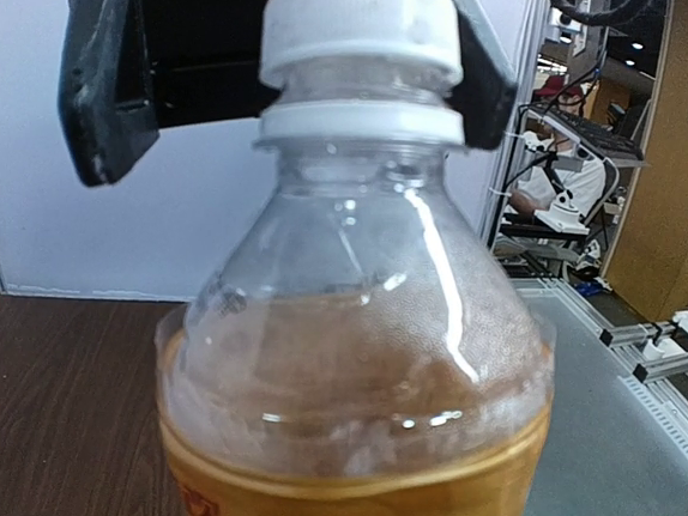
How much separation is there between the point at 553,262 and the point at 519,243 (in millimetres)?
369

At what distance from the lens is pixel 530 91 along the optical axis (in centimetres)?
63.7

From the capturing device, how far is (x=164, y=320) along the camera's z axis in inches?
23.93

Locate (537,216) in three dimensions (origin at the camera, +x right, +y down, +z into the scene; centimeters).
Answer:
(66.8, -14.8, 127.9)

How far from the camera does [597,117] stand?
3371 millimetres

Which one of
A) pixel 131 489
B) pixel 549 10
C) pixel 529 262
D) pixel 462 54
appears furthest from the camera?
pixel 529 262

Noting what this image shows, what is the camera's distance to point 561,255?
54.24 inches

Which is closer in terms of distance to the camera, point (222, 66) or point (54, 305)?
point (222, 66)

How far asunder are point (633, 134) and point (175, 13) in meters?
3.285

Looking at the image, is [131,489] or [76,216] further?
[76,216]

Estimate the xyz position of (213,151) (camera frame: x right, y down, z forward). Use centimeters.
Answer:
(-21.3, -17.5, 62.3)

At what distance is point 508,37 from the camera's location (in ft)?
1.978

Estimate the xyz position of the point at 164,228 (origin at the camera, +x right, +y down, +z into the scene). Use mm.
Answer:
(-316, -54, 664)

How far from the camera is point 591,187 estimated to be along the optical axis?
4.236ft

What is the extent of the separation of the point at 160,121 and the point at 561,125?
0.666 m

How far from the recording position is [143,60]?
91 mm

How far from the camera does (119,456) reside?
375mm

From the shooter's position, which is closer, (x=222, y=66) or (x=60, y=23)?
(x=222, y=66)

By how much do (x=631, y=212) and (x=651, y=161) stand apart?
418 millimetres

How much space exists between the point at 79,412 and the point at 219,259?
14.46 inches

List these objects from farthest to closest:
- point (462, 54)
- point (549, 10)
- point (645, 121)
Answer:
point (645, 121) → point (549, 10) → point (462, 54)

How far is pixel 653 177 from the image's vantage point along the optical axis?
85.45 inches

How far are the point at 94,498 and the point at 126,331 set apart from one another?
308 millimetres
